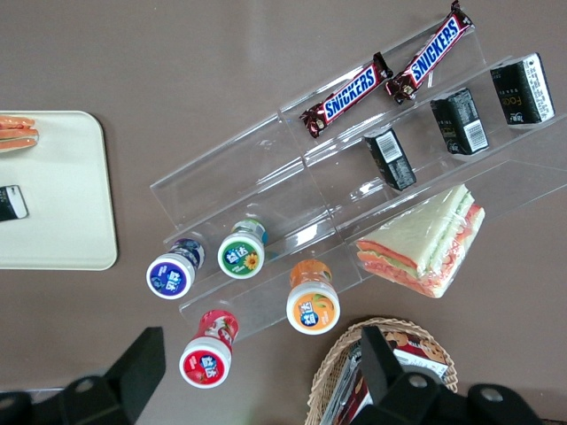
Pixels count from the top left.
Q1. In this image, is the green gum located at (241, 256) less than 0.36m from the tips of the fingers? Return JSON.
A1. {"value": true}

